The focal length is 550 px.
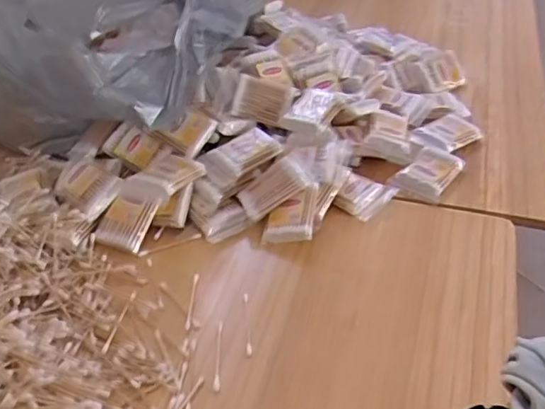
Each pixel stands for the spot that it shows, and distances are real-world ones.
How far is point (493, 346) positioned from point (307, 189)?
0.247 m

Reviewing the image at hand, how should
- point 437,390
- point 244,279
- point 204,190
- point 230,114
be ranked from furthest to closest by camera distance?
point 230,114 > point 204,190 > point 244,279 > point 437,390

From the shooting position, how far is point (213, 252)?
0.603 m

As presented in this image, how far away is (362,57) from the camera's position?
864 mm

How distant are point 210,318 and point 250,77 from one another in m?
0.338

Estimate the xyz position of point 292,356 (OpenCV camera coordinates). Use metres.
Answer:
(0.018, 0.137, 0.498)

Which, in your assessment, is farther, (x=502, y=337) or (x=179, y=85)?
(x=179, y=85)

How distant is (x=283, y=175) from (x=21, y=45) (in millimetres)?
335

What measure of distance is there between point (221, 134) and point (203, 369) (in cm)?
30.9

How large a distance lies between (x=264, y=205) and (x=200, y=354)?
0.620 ft

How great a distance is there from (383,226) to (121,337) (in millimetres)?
308

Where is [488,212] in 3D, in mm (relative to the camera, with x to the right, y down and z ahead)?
(255, 10, 650)

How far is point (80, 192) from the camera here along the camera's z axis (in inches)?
24.68

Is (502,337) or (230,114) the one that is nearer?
(502,337)

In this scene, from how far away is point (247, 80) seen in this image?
2.366 ft

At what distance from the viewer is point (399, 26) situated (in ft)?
4.579

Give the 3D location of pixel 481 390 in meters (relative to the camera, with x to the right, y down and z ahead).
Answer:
(0.177, 0.158, 0.470)

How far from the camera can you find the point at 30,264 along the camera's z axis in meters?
0.546

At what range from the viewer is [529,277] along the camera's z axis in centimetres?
127.5

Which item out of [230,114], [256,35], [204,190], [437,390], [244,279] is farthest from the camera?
[256,35]

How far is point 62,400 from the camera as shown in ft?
1.431

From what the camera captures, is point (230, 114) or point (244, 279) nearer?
point (244, 279)

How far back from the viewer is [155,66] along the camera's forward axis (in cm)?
66.7
